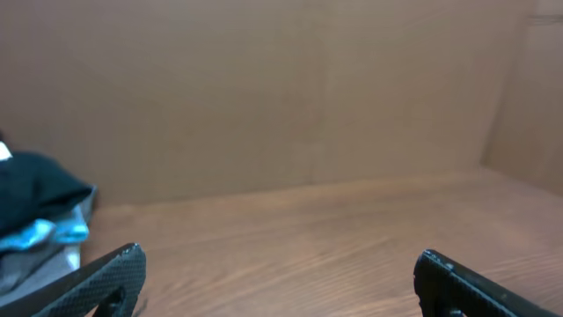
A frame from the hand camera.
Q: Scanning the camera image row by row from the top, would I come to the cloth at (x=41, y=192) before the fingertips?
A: yes
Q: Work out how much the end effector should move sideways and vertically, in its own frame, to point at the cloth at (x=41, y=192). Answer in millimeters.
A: left: 319 millimeters and down: 132 millimeters
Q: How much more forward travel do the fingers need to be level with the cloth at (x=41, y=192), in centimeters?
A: 24 centimeters
